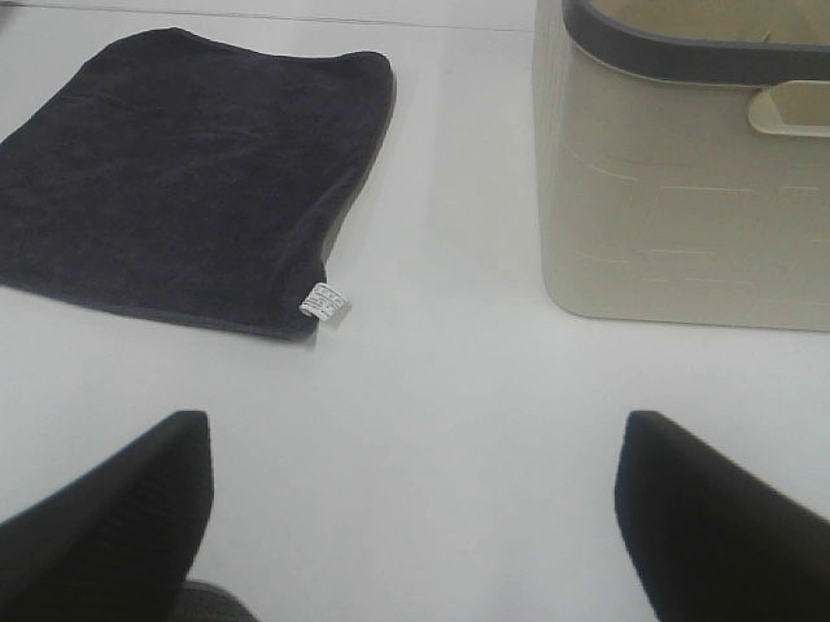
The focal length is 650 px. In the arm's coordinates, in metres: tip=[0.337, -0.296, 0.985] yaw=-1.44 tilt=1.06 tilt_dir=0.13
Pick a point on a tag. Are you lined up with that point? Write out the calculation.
Tag: pixel (326, 305)
Where the gripper would land if lowered straight down: below the picture
Error right in the picture ≈ -0.051 m
Error up in the picture ≈ 0.216 m
Picture right, in the arm's axes = (cos(yaw), sin(yaw)) = (cos(-1.44), sin(-1.44)) = (0.130, -0.991)
Picture up, in the arm's axes = (-sin(yaw), cos(yaw)) = (0.991, 0.130)
Move = error right * picture right + error up * picture up = -0.051 * (0.130, -0.991) + 0.216 * (0.991, 0.130) = (0.207, 0.079) m
Goal = tip + move = (0.337, -0.296) + (0.207, 0.079) = (0.544, -0.217) m
Distance to move = sqrt(0.207^2 + 0.079^2) = 0.222 m
Lined up (within 0.02 m)? 0.222 >= 0.02, so no
